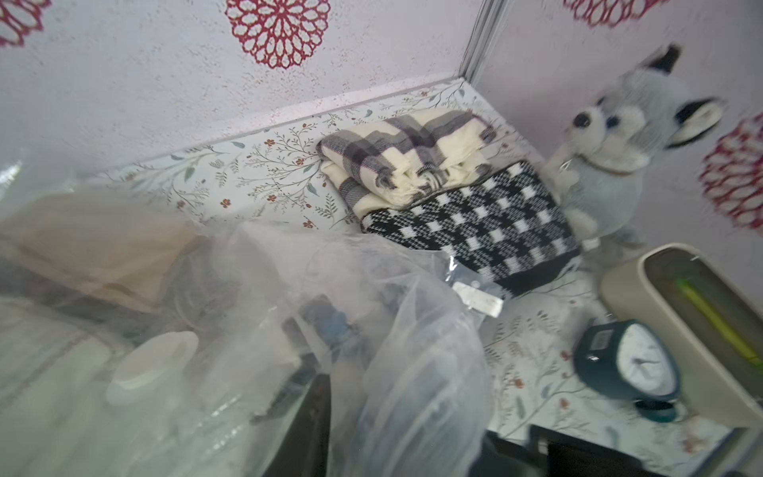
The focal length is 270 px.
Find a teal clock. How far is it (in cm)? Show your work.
Position in the image: (626, 366)
Opposite edges: (616, 399), (652, 332)
Size in the image = sqrt((652 - 616)^2 + (399 - 332)^2) = 76 px
Real size ≈ 8.9 cm
Depth = focal length * real size / size in the image = 270 * 8.9 / 76 = 31.6 cm
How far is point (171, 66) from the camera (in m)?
0.41
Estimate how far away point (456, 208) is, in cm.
39.5
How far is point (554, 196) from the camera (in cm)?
41.0
